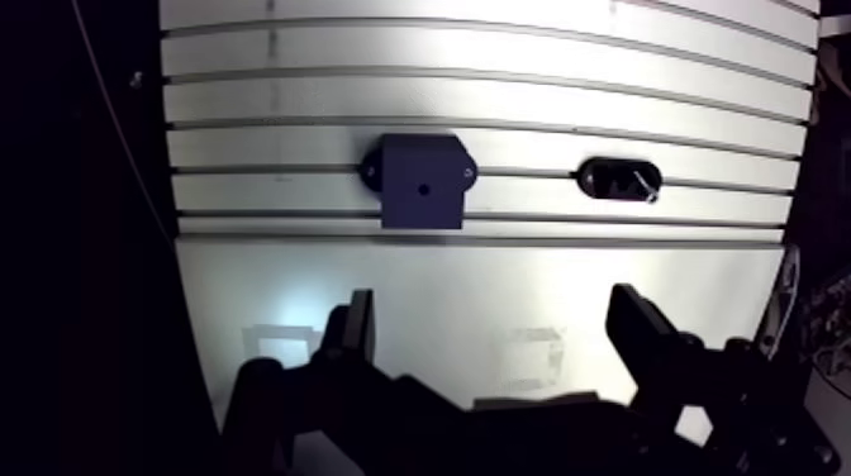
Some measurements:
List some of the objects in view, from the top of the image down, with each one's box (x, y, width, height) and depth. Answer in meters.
- dark purple box: [380, 134, 97, 95]; 0.426 m
- black oval plastic part: [356, 139, 123, 56]; 0.481 m
- black oval plastic part: [576, 157, 86, 46]; 0.488 m

